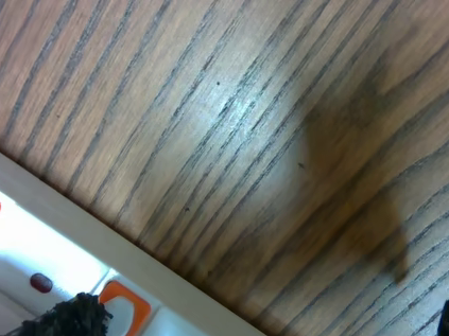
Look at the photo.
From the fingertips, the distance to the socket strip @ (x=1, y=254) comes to 3 inches.
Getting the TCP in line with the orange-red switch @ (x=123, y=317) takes 2 inches left and 0 inches down.
